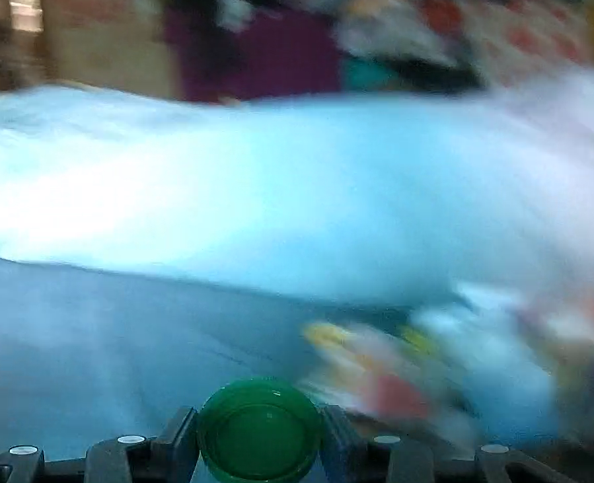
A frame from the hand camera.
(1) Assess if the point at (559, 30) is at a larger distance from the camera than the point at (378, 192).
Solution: yep
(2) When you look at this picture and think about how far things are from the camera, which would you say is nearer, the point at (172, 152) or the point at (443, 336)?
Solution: point at (443, 336)
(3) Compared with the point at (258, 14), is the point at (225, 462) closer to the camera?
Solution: yep
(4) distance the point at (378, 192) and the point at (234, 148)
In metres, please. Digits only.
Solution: 0.17
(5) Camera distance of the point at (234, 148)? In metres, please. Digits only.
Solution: 0.54
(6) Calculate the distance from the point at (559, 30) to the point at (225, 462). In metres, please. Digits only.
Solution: 1.55
